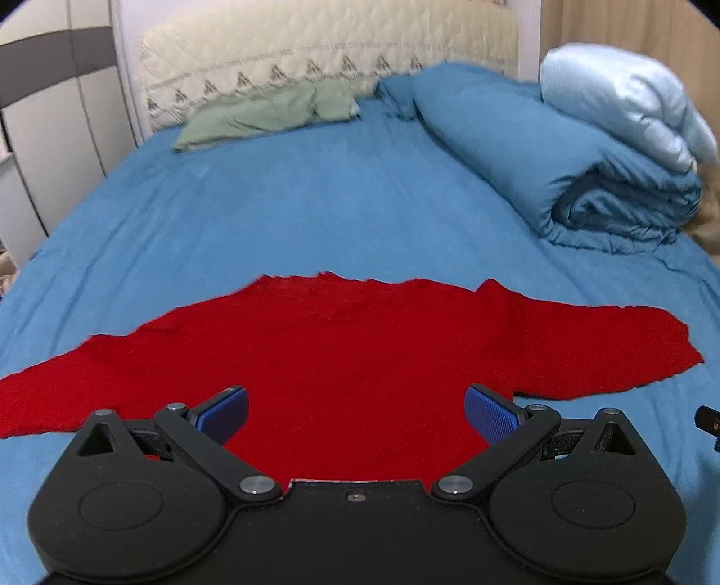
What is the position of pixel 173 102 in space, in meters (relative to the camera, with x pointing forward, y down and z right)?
(1.124, -0.954, -0.837)

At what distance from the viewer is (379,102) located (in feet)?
3.714

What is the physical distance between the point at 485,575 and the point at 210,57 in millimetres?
1643

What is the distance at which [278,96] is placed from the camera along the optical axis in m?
0.979

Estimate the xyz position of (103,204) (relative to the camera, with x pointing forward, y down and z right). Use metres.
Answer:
(0.704, -0.304, -0.714)

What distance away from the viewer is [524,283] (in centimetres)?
42.1

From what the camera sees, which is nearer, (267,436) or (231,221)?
(267,436)

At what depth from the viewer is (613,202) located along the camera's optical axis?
414 mm

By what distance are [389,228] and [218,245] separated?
11.29 inches

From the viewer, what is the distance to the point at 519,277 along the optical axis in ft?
1.406

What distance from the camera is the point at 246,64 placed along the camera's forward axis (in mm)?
1066

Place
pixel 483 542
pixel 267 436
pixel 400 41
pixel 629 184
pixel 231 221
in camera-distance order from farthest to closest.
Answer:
pixel 400 41, pixel 231 221, pixel 629 184, pixel 267 436, pixel 483 542

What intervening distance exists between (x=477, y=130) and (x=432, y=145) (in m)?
0.236

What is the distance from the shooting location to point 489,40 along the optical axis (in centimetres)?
107.2

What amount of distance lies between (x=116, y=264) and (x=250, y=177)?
373mm

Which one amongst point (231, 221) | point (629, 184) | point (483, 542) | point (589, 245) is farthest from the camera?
point (231, 221)

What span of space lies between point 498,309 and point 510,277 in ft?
0.283

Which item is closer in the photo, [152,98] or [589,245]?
[589,245]

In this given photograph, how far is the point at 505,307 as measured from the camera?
0.374 metres

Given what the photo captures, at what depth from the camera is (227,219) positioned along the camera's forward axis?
0.583m

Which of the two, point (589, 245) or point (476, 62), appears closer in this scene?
point (589, 245)

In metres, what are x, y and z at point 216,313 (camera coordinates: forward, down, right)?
(0.407, 0.001, -0.182)

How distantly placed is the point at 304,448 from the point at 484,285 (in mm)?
287
